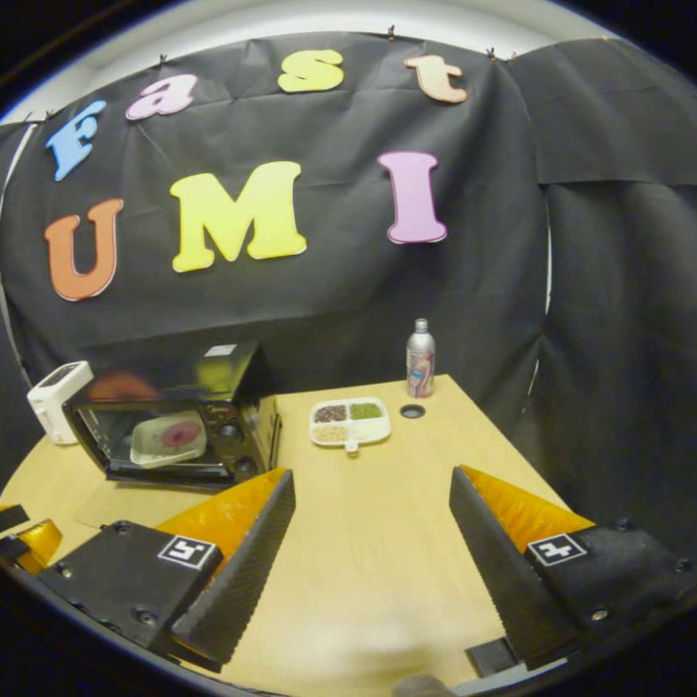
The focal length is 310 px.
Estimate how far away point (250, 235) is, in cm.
66.4
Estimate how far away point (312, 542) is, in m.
0.342
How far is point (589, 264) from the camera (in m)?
0.620
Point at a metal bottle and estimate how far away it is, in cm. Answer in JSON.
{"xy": [418, 342], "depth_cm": 63.8}
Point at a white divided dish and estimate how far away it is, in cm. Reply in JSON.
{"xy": [348, 431], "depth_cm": 57.3}
